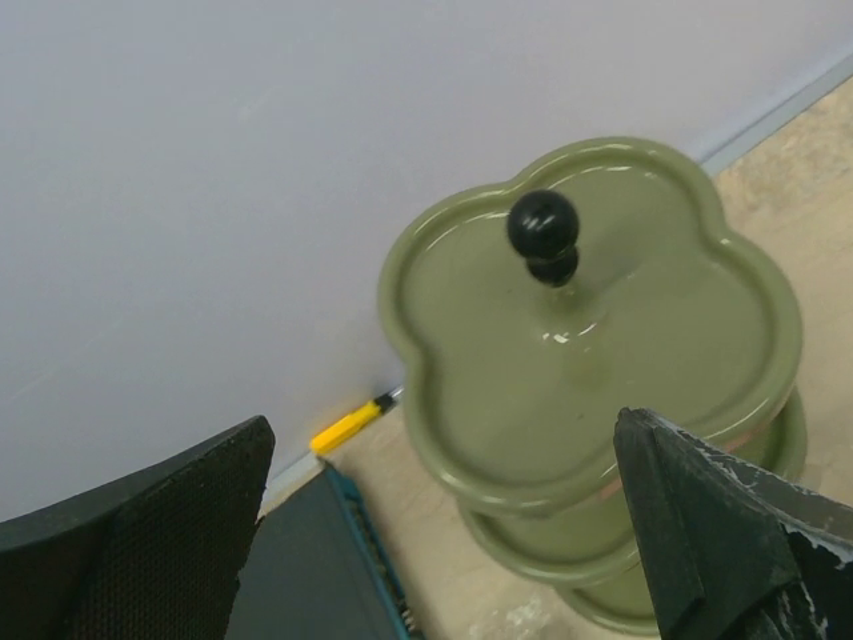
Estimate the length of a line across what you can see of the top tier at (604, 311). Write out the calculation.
Actual size: about 17.3 cm
Endpoints: (405, 388), (760, 252)
Apparent size = sqrt((760 - 405)^2 + (388 - 252)^2) = 380 px
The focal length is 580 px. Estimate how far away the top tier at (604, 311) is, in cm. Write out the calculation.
Depth = focal length * actual size / apparent size = 580 * 17.3 / 380 = 26.4 cm
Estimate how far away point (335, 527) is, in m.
0.488
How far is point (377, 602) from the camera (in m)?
0.448
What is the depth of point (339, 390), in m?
0.570
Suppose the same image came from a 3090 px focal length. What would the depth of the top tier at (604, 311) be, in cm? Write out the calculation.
Depth = focal length * actual size / apparent size = 3090 * 17.3 / 380 = 140.7 cm
